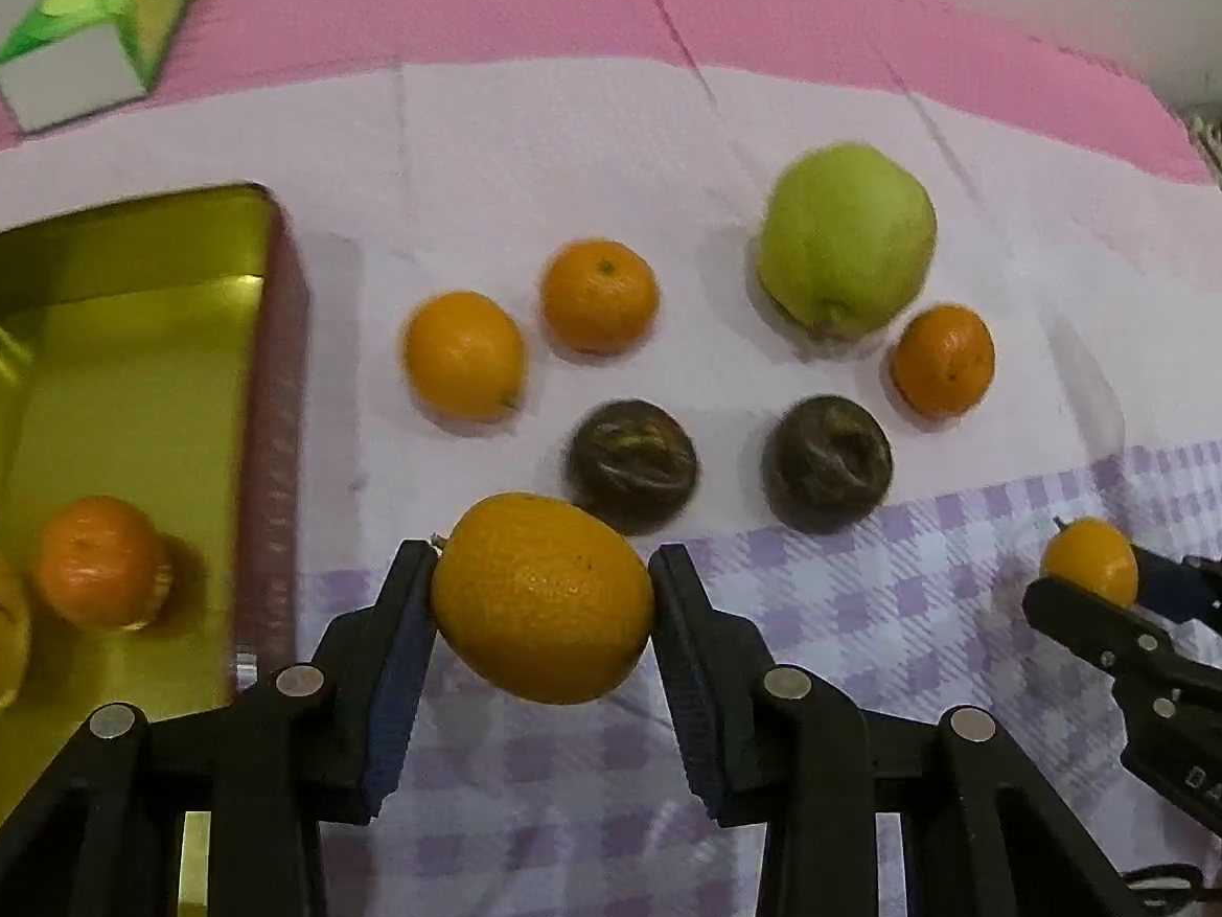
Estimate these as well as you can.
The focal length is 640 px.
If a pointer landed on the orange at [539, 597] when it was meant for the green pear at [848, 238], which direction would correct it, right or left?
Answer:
right
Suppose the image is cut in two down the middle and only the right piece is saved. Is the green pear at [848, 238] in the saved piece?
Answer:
yes
